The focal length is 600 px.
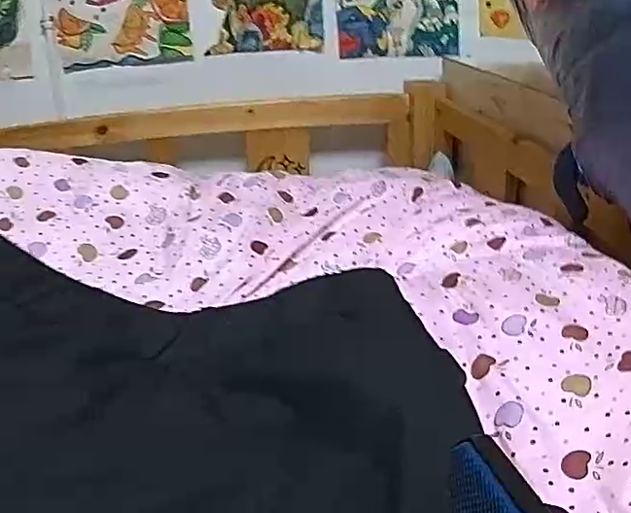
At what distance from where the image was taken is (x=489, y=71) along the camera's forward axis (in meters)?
0.917

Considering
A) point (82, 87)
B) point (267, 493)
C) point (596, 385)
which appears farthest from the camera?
point (82, 87)

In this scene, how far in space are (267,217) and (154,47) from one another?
2.025ft

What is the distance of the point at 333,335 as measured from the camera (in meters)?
0.258

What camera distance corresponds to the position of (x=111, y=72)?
40.04 inches

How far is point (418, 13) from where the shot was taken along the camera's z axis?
3.482ft

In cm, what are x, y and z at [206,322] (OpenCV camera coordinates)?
(-5.3, 3.2, 28.8)

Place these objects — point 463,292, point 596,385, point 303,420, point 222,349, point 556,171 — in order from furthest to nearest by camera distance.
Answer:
point 556,171 → point 463,292 → point 596,385 → point 222,349 → point 303,420

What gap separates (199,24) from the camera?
1.010 meters

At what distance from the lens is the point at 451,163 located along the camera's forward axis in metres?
1.031

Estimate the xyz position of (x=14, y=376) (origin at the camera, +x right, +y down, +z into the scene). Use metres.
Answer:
(-0.115, 0.047, 0.209)

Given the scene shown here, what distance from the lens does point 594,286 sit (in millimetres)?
388

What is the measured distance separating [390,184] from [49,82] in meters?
0.734

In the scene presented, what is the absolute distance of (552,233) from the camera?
49.3cm

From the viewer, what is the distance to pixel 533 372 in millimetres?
327

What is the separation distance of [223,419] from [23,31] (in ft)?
3.294

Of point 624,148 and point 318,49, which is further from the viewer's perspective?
point 318,49

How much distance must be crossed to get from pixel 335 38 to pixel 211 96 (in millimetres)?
256

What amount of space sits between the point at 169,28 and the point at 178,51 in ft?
0.146

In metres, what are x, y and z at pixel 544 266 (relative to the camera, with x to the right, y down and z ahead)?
(0.173, 0.007, 0.428)

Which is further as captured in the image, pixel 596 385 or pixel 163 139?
pixel 163 139

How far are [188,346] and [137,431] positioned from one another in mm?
63

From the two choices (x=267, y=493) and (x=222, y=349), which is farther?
(x=222, y=349)
